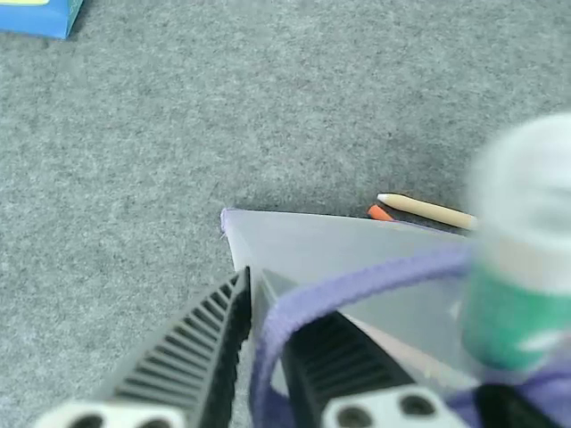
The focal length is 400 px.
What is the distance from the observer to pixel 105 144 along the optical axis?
32.1cm

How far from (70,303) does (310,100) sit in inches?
9.39

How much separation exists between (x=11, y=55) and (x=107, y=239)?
186mm

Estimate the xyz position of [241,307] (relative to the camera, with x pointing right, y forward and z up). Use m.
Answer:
(-0.013, 0.120, -0.028)

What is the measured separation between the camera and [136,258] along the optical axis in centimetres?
30.0

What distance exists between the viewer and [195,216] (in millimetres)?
307

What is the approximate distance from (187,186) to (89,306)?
0.366 ft

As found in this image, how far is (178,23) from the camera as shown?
34.5 cm

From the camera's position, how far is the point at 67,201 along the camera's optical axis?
0.310m

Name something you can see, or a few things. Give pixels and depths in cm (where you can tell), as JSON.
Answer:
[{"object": "pencil", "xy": [428, 210], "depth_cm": 30.1}, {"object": "orange pen", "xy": [377, 212], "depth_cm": 30.2}, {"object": "pouch", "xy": [330, 250]}]

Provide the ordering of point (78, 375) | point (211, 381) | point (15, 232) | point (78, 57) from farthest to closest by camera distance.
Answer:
point (78, 57)
point (15, 232)
point (78, 375)
point (211, 381)

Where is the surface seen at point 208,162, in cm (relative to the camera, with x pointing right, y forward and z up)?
(-5.9, 31.6, 4.1)

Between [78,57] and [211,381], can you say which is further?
[78,57]

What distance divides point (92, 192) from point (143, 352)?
252mm

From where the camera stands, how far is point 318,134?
0.322m

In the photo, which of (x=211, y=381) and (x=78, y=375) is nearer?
(x=211, y=381)

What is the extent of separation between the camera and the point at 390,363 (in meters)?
0.088

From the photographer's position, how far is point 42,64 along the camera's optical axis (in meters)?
0.338
